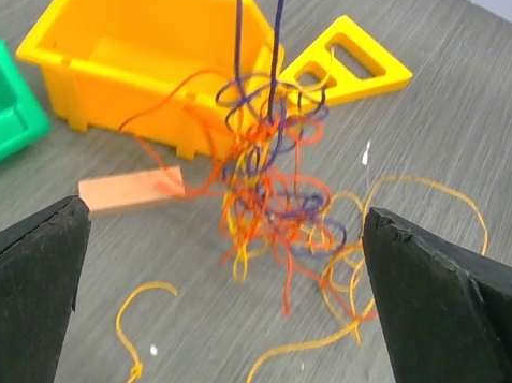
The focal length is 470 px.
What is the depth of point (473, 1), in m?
0.590
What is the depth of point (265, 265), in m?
0.336
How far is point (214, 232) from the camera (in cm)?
34.5
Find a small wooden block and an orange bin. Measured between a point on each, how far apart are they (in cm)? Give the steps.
Small wooden block: at (113, 194), depth ≈ 33.7 cm
Orange bin: at (135, 28), depth ≈ 41.6 cm
Offset across the image ≈ 14.4 cm
Depth offset = 41.6 - 33.7 = 7.9 cm
Total distance = √(offset across the image² + depth offset²) = √(14.4² + 7.9²) = 16.4 cm
